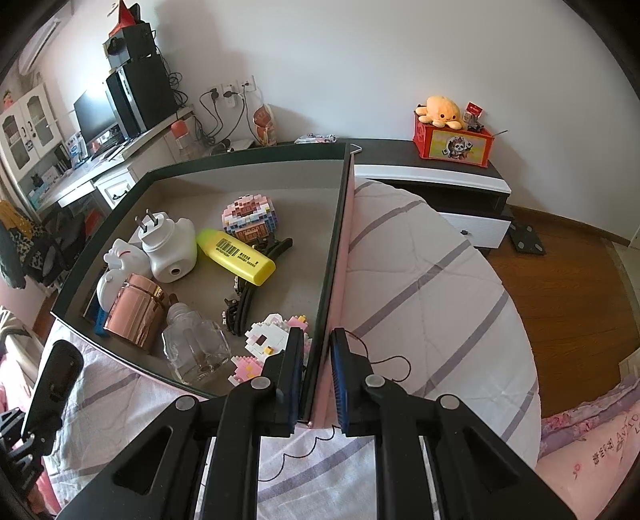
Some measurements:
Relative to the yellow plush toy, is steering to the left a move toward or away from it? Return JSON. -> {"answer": "away from"}
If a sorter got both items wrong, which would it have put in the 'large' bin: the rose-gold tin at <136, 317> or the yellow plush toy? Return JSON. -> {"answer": "the rose-gold tin"}
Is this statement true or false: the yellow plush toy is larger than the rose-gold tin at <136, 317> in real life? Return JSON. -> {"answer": "true"}
